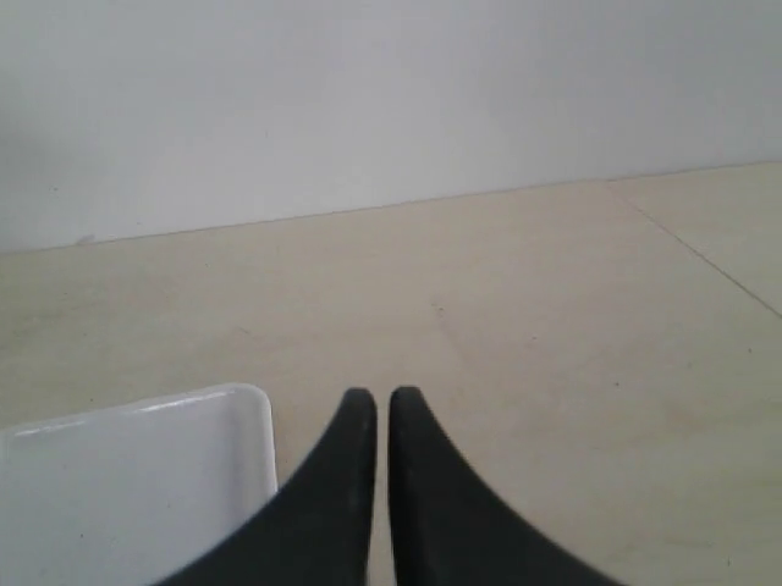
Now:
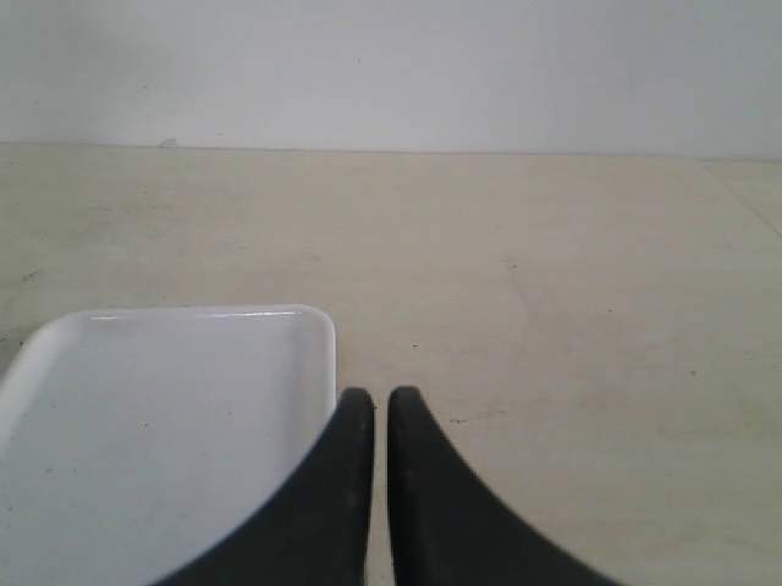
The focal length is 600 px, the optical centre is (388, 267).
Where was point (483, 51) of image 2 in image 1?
[382, 110]
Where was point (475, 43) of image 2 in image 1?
[374, 103]
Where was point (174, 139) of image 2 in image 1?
[91, 235]
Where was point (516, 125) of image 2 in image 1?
[426, 173]
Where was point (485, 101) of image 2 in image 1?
[393, 155]
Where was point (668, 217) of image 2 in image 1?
[578, 239]
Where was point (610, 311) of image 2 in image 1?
[534, 338]
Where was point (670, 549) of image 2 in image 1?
[614, 564]
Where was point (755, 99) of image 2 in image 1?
[638, 118]
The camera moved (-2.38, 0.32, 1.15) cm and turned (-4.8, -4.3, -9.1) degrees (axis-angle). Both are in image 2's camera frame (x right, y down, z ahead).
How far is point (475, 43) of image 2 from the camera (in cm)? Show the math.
In image 1: (374, 103)
Lens distortion: small
Corrected for the turn = (374, 103) rotated by (4.8, 4.3, 9.1) degrees = (450, 51)
Parallax in x = 450 − 475 = -25 px
Pixels from centre = 450 − 388 = 62 px
Depth = (focal length × move right − pixels from centre × move ahead) ÷ parallax = (600 × (-2.38) − 62 × 1.15) ÷ (-25) = (-1428 − 71.3) ÷ (-25) = -1499.3 ÷ (-25) = 60.0 cm
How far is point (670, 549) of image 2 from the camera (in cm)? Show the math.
In image 1: (614, 564)
Lens distortion: small
Corrected for the turn = (614, 564) rotated by (4.8, 4.3, 9.1) degrees = (611, 546)
Parallax in x = 611 − 670 = -59 px
Pixels from centre = 611 − 388 = 223 px
Depth = (focal length × move right − pixels from centre × move ahead) ÷ parallax = (600 × (-2.38) − 223 × 1.15) ÷ (-59) = (-1428 − 256.45) ÷ (-59) = -1684.45 ÷ (-59) = 28.6 cm
